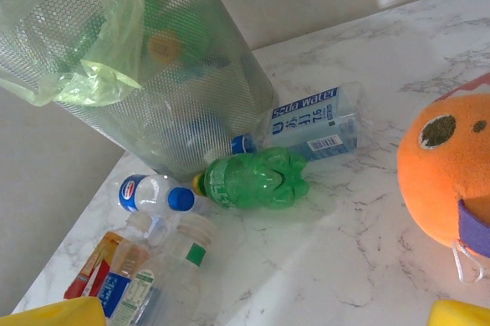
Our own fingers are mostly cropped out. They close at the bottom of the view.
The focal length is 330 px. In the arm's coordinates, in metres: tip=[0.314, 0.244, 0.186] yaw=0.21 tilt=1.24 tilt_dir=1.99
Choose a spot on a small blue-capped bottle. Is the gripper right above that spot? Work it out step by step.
Small blue-capped bottle: pixel (147, 195)
Where the gripper would land: below the image
Offset right in the image ~ -0.252 m
Offset up in the image ~ 0.252 m
Image right, in the arm's axes = (cos(yaw), sin(yaw)) = (cos(0.21), sin(0.21)) = (0.978, 0.208)
Image up, in the arm's axes = (-sin(yaw), cos(yaw)) = (-0.208, 0.978)
Move = offset right * image right + offset up * image up = -0.252 * (0.978, 0.208) + 0.252 * (-0.208, 0.978) = (-0.299, 0.194) m
Goal = tip + move = (0.314, 0.244) + (-0.299, 0.194) = (0.015, 0.438) m
Length of the move = sqrt((-0.299)**2 + 0.194**2) = 0.356 m
Lined up (within 0.02 m)? 0.356 >= 0.02, so no
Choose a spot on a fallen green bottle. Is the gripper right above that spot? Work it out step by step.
Fallen green bottle: pixel (256, 180)
Where the gripper would land: below the image
Offset right in the image ~ -0.077 m
Offset up in the image ~ 0.184 m
Image right, in the arm's axes = (cos(yaw), sin(yaw)) = (cos(0.21), sin(0.21)) = (0.978, 0.208)
Image up, in the arm's axes = (-sin(yaw), cos(yaw)) = (-0.208, 0.978)
Move = offset right * image right + offset up * image up = -0.077 * (0.978, 0.208) + 0.184 * (-0.208, 0.978) = (-0.114, 0.164) m
Goal = tip + move = (0.314, 0.244) + (-0.114, 0.164) = (0.200, 0.408) m
Length of the move = sqrt((-0.114)**2 + 0.164**2) = 0.200 m
Lined up (within 0.02 m)? 0.200 >= 0.02, so no
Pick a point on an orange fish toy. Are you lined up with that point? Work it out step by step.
Orange fish toy: pixel (469, 178)
Where the gripper would land: below the image
Offset right in the image ~ 0.075 m
Offset up in the image ~ 0.083 m
Image right, in the arm's axes = (cos(yaw), sin(yaw)) = (cos(0.21), sin(0.21)) = (0.978, 0.208)
Image up, in the arm's axes = (-sin(yaw), cos(yaw)) = (-0.208, 0.978)
Move = offset right * image right + offset up * image up = 0.075 * (0.978, 0.208) + 0.083 * (-0.208, 0.978) = (0.056, 0.097) m
Goal = tip + move = (0.314, 0.244) + (0.056, 0.097) = (0.370, 0.341) m
Length of the move = sqrt(0.056**2 + 0.097**2) = 0.112 m
Lined up (within 0.02 m)? 0.112 >= 0.02, so no
